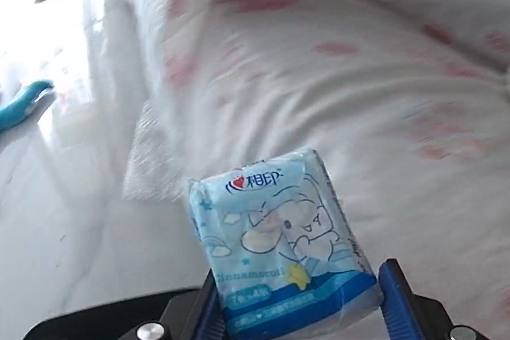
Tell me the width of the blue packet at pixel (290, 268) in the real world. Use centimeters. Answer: 4.6 cm
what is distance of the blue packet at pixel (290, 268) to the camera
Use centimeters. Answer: 10.4 cm
